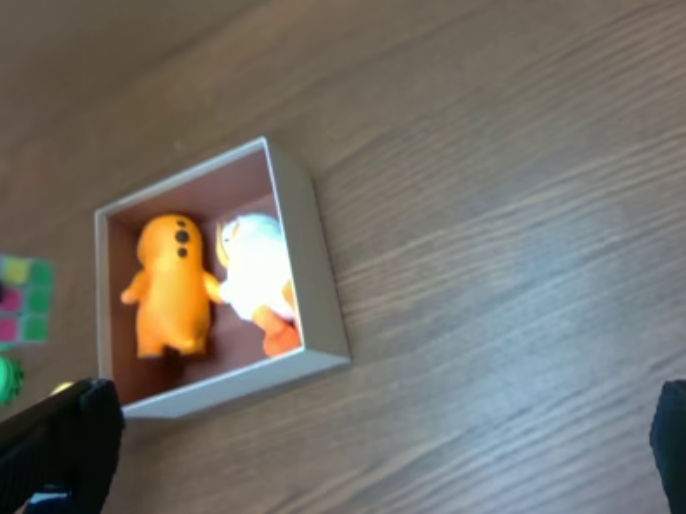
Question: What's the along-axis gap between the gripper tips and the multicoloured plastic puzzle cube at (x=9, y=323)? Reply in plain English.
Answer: Moving straight along its axis, the tool tip reaches the level of the multicoloured plastic puzzle cube at (x=9, y=323) after 220 millimetres.

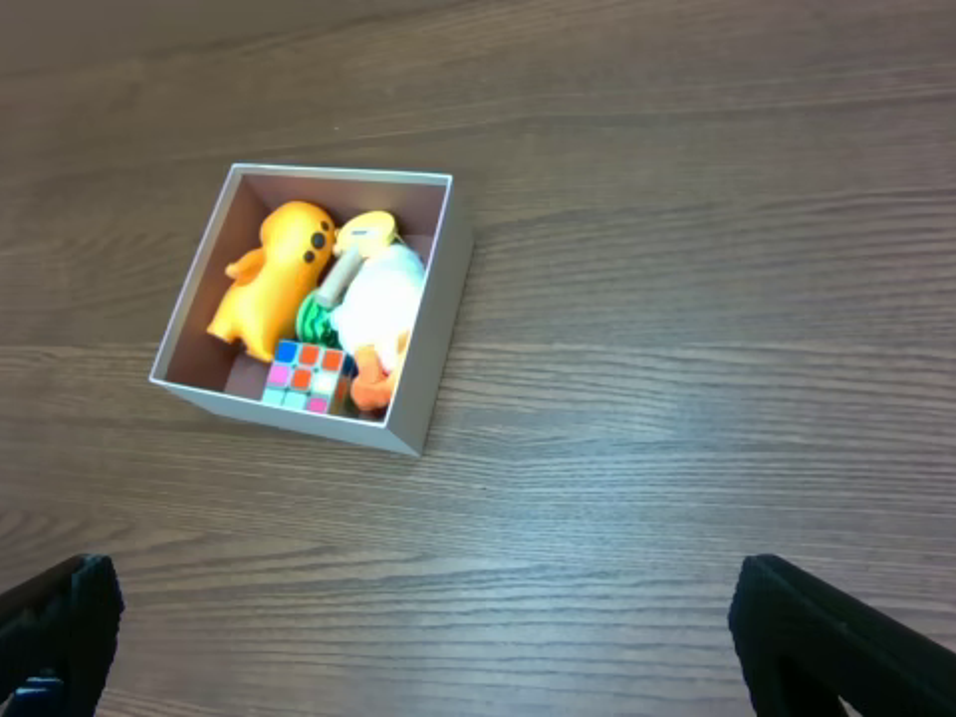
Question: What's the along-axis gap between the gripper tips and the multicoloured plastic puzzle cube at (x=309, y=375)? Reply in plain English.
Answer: Moving straight along its axis, the tool tip reaches the level of the multicoloured plastic puzzle cube at (x=309, y=375) after 356 millimetres.

